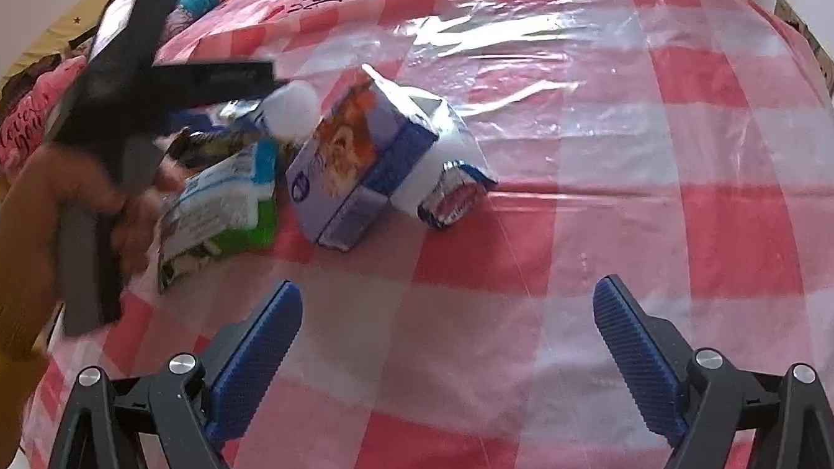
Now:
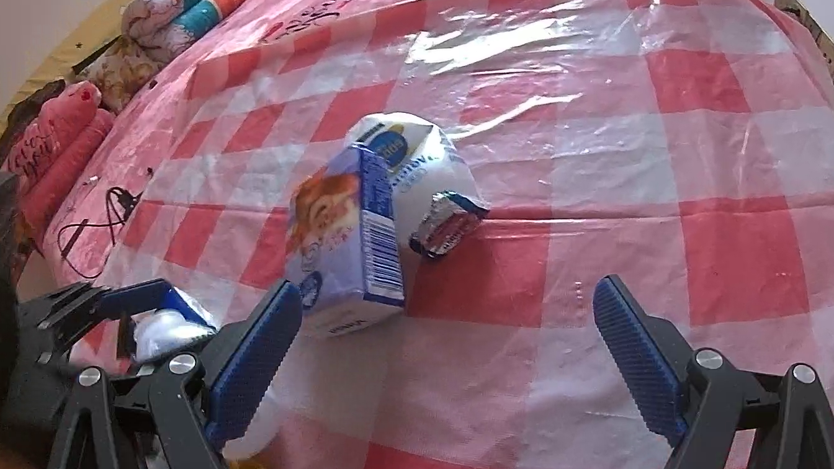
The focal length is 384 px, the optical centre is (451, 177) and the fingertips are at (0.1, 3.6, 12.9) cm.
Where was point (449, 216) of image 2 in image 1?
[458, 185]
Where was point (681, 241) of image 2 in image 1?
[681, 220]
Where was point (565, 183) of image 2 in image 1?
[571, 161]
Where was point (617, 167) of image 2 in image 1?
[620, 150]
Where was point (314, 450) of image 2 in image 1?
[312, 420]
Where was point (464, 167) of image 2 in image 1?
[473, 141]
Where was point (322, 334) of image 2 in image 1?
[324, 299]
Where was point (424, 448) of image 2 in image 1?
[428, 418]
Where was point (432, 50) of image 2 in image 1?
[440, 33]
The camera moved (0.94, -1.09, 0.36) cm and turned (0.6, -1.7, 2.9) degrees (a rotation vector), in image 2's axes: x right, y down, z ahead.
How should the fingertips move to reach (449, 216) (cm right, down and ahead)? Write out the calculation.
Match in image 1: (458, 185)
Lens distortion: small
Corrected for the turn = (458, 185) rotated by (-0.6, 1.7, -2.9) degrees = (470, 188)
Disparity in y = 188 - 216 = -28 px
Pixels from centre = 188 - 177 = 11 px
Depth = (focal length · move down - pixels from centre · move ahead) / disparity = (384 · (-1.09) - 11 · 0.36) / (-28) = (-418.56 - 3.96) / (-28) = -422.52 / (-28) = 15.1 cm
Right of the camera = (x - centre x) · depth / focal length = (449 - 451) · 15.1 / 384 = -0.1 cm
Down from the camera = (y - centre y) · depth / focal length = (216 - 177) · 15.1 / 384 = 1.5 cm
From the fingertips = (right, down, depth) - fingertips = (-0.1, 1.5, 15.1) - (0.1, 3.6, 12.9) = (-0.2, -2.1, 2.2) cm
Between the fingers? no
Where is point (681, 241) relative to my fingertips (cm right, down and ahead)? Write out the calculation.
Match in image 1: (681, 220)
Lens distortion: too large to triangulate
Depth by eye ≈ 13.3 cm
Right of the camera ≈ 9.2 cm
Down from the camera ≈ 2.5 cm
From the fingertips = (right, down, depth) - fingertips = (9.2, 2.5, 13.3) - (0.1, 3.6, 12.9) = (9.1, -1.1, 0.4) cm
Between the fingers? no
